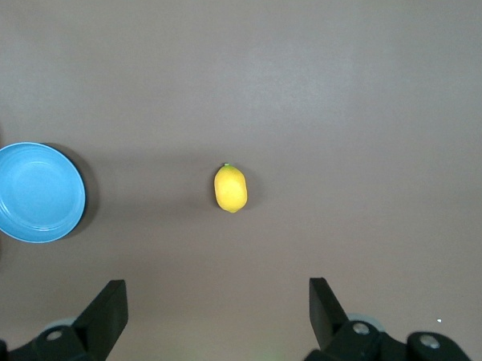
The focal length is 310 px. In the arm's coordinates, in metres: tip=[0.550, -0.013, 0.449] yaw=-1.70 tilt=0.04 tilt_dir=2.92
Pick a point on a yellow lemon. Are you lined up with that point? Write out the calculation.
Yellow lemon: pixel (231, 189)
Going straight down, the gripper lands at: (232, 165)
Offset right in the image ~ -0.002 m
Offset up in the image ~ -0.038 m
Image right, in the arm's axes = (cos(yaw), sin(yaw)) = (cos(-1.70), sin(-1.70)) = (-0.129, -0.992)
Image up, in the arm's axes = (-sin(yaw), cos(yaw)) = (0.992, -0.129)
Move = offset right * image right + offset up * image up = -0.002 * (-0.129, -0.992) + (-0.038) * (0.992, -0.129) = (-0.037, 0.007) m
New position = tip + move = (0.550, -0.013) + (-0.037, 0.007) = (0.513, -0.006) m
Distance to move = sqrt((-0.037)**2 + 0.007**2) = 0.038 m
Lined up (within 0.02 m)? 0.038 >= 0.02, so no
